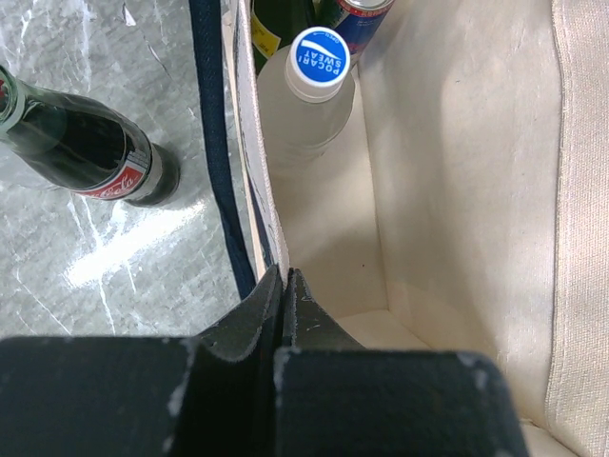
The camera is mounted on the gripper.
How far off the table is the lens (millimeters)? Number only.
382
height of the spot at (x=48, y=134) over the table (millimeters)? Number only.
203
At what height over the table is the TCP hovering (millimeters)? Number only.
234
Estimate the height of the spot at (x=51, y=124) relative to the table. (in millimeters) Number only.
204
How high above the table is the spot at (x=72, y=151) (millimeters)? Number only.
184
